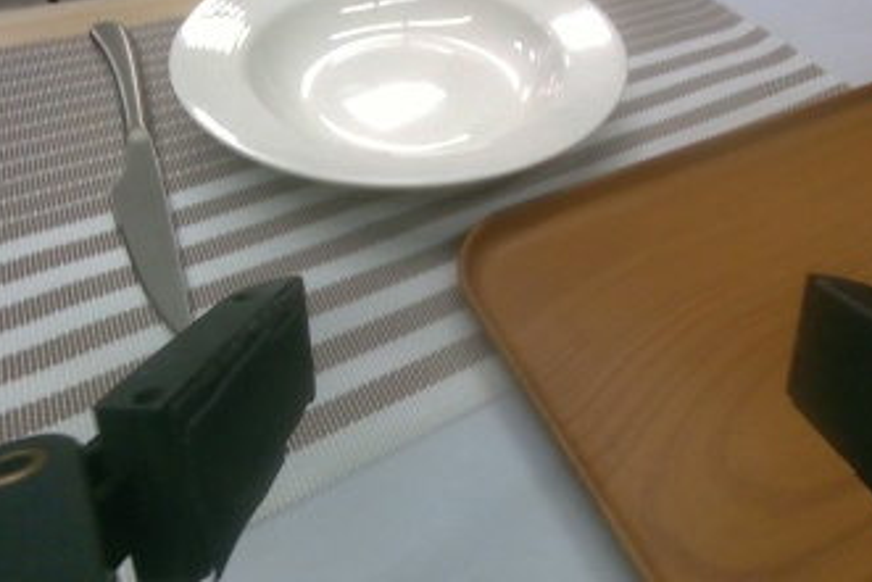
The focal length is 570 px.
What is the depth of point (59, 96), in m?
0.279
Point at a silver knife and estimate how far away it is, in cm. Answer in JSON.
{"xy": [140, 206], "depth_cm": 23.5}
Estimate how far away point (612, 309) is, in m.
0.220
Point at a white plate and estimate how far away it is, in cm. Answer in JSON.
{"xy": [380, 67], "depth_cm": 30.3}
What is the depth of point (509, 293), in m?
0.219
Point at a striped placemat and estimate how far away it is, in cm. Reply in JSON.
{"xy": [51, 327], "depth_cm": 19.9}
